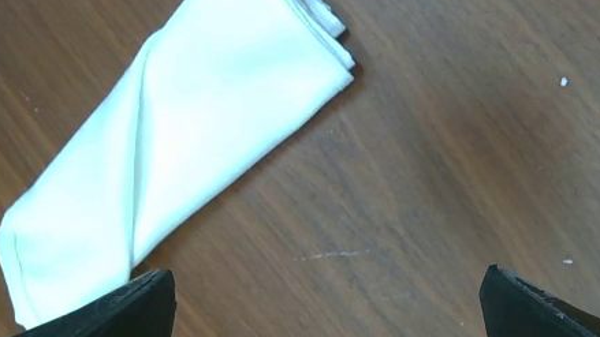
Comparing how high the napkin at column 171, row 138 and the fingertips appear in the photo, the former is higher.
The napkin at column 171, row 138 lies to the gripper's left.
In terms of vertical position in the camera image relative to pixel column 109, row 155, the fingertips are further down.
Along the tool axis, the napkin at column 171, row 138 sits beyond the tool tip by 0.138 m.
